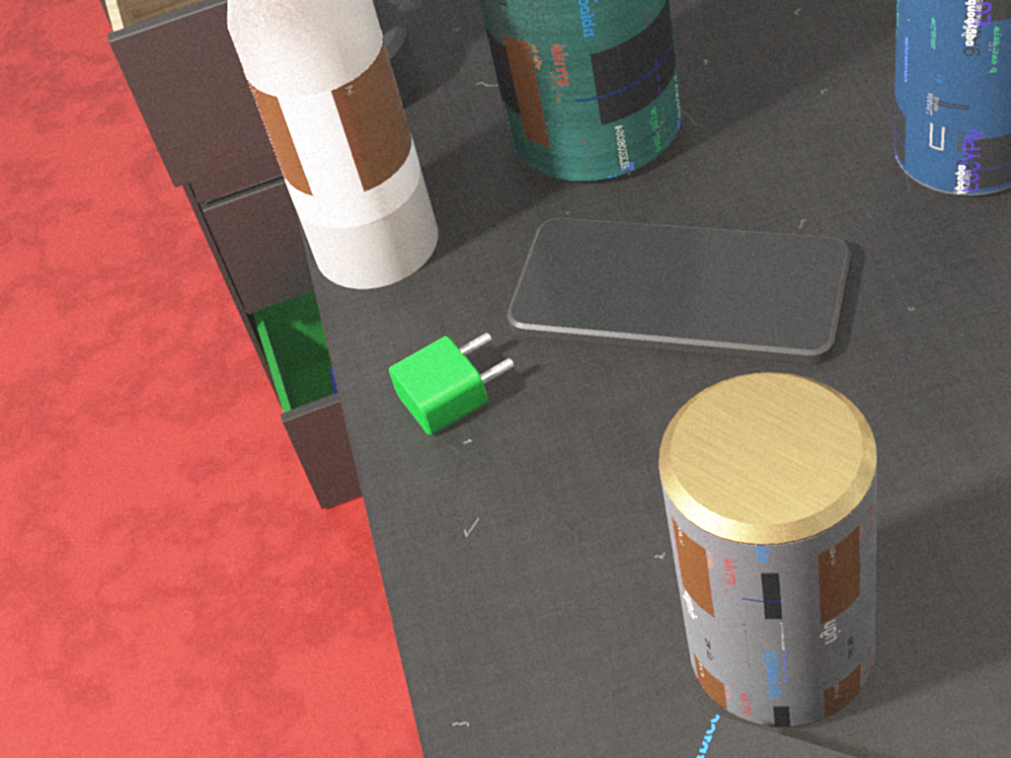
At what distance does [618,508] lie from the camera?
62.2cm

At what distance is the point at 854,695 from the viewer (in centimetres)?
54.6

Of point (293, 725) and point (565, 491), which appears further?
point (293, 725)

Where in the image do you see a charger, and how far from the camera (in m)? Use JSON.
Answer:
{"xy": [443, 382], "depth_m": 0.653}

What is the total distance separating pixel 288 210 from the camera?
1.564 m

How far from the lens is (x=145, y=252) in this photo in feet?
6.535

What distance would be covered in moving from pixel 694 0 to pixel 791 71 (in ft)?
0.265

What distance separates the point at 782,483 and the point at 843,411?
0.033 metres

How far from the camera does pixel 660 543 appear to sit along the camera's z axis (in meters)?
0.608

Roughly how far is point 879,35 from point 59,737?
3.677ft

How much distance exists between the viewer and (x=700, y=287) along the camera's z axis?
680 mm

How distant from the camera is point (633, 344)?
0.673 m

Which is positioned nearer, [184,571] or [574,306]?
[574,306]

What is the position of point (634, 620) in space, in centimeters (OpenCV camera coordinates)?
(4.8, 9.1, 58.8)

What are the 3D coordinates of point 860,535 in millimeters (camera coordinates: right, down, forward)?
(108, 48, 477)

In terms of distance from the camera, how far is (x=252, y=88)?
2.155ft

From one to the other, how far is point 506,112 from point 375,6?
0.386 feet

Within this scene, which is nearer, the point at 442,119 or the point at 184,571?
the point at 442,119
